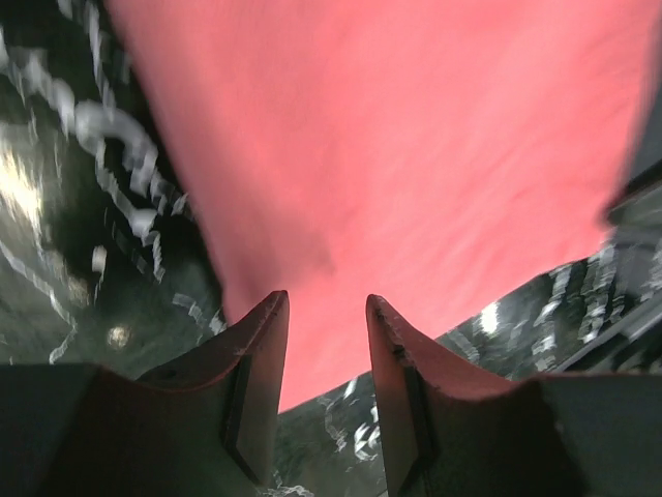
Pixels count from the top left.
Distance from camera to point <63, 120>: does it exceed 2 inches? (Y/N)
Y
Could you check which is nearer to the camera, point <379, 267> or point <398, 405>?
Point <398, 405>
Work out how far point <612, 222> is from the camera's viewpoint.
Around 9.6 inches
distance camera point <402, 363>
Around 3.4 inches
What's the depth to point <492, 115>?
Around 7.4 inches
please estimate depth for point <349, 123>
Around 6.2 inches
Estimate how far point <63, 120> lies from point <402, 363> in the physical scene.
Around 5.0 inches
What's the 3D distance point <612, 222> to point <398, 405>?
Around 8.9 inches
